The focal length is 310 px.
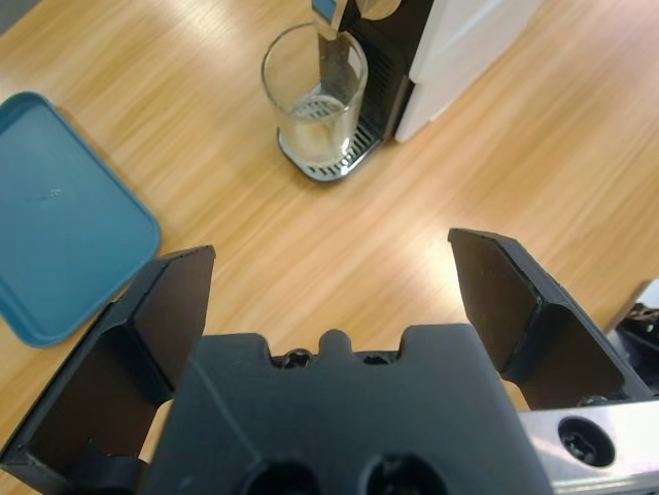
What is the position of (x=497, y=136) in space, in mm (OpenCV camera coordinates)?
(169, -136, 317)

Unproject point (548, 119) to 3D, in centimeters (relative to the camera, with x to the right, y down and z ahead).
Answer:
(22.4, -15.6, 32.0)

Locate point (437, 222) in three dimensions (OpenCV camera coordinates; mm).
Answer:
(102, -46, 308)

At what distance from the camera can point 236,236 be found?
305 millimetres

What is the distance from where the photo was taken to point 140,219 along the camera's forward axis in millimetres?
304

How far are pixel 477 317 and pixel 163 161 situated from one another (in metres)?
0.330

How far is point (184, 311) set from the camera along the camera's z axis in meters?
0.098

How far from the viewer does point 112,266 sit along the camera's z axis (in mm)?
299

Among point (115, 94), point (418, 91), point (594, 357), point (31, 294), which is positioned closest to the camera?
point (594, 357)

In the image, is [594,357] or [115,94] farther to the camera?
[115,94]

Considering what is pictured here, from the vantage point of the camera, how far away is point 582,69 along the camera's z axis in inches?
12.85

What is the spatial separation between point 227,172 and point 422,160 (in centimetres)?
20.0

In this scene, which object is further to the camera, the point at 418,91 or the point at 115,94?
the point at 115,94

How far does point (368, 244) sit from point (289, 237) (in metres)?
0.079

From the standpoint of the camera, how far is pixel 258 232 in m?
0.306

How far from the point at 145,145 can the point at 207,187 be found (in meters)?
0.078

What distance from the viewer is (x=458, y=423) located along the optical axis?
0.147 feet

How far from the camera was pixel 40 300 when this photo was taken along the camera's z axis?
0.971 ft

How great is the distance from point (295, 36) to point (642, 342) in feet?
1.283

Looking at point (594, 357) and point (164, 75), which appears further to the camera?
point (164, 75)

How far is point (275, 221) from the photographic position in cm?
30.7

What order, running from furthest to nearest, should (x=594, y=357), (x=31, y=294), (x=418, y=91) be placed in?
1. (x=31, y=294)
2. (x=418, y=91)
3. (x=594, y=357)

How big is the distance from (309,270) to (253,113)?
17.3 centimetres
